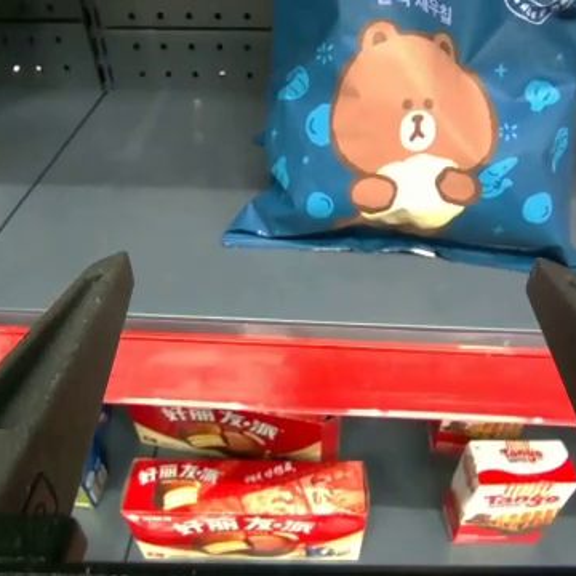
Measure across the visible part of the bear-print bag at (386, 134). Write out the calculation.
True size ≈ 17.1 cm
Edges: (264, 133), (573, 137)
Size in pixels = √((573 - 264)² + (137 - 133)²) = 309 px
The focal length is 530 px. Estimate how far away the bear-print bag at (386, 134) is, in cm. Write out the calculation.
Depth = focal length · true size / size in pixels = 530 · 17.1 / 309 = 29.3 cm
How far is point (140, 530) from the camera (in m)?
0.547
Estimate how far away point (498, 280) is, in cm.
30.5
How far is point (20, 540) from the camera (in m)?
0.058
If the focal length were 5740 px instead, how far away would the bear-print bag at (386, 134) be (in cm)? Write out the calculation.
Depth = focal length · true size / size in pixels = 5740 · 17.1 / 309 = 317.7 cm
